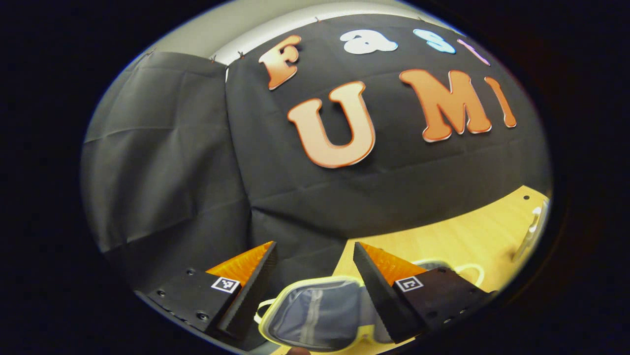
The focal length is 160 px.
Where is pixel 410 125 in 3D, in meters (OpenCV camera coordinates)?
(0.302, -0.194, 0.400)

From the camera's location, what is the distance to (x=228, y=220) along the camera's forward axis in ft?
1.939

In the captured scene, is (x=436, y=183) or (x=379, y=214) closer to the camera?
(x=436, y=183)

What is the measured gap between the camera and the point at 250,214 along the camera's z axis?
0.691 m

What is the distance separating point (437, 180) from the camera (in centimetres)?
41.7

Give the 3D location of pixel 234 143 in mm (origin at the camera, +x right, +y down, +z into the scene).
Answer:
(-390, -207, 680)

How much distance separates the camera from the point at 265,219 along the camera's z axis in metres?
0.682

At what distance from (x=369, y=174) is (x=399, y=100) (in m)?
0.300

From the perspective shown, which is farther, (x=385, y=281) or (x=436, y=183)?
(x=436, y=183)

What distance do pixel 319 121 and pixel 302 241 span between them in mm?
579

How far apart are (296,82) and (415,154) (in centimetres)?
52.9

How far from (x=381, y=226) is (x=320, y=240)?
28.0 centimetres

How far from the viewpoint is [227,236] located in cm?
55.9

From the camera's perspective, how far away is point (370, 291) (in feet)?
0.274

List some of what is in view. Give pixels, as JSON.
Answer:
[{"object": "light wooden tabletop", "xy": [457, 236]}]

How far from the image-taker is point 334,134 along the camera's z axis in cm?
50.6

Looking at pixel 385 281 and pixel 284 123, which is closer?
pixel 385 281

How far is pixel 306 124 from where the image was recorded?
1.731 ft
